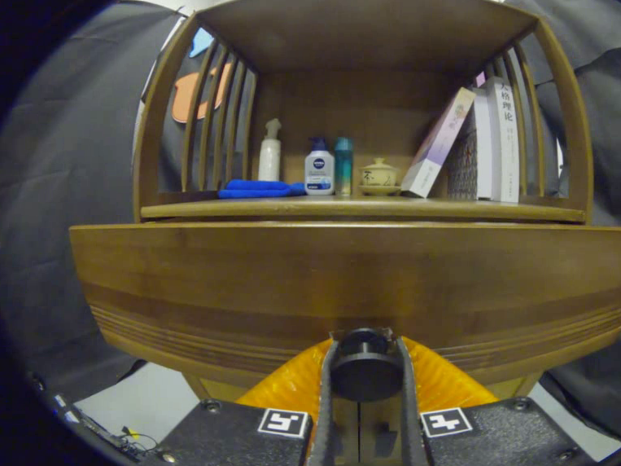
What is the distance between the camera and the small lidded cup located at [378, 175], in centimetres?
Around 45.1 centimetres
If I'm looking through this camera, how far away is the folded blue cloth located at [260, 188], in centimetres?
Around 43.8 centimetres
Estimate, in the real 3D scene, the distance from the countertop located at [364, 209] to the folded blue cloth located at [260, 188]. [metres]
Around 0.262 metres
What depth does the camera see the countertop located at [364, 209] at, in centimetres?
Around 22.2 centimetres
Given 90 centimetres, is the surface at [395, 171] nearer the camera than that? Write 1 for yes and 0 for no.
1
